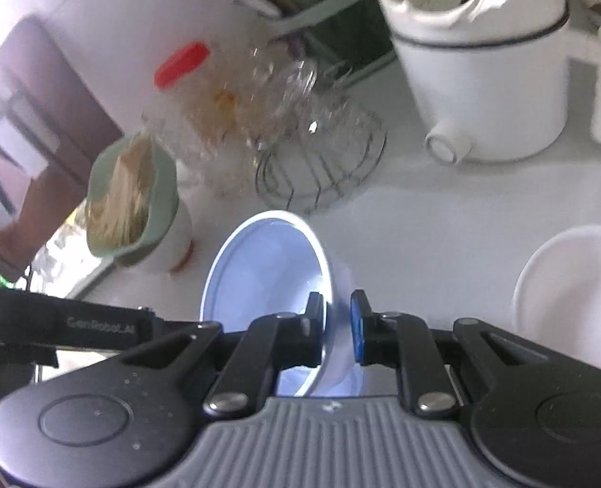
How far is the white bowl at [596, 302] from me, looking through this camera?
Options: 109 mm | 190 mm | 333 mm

190 mm

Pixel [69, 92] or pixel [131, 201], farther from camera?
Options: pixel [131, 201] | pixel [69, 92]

pixel [69, 92]

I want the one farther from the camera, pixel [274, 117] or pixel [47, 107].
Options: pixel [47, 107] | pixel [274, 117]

pixel [47, 107]

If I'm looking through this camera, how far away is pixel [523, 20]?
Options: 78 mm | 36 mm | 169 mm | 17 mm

169 mm

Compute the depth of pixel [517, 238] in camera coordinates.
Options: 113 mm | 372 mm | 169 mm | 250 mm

250 mm

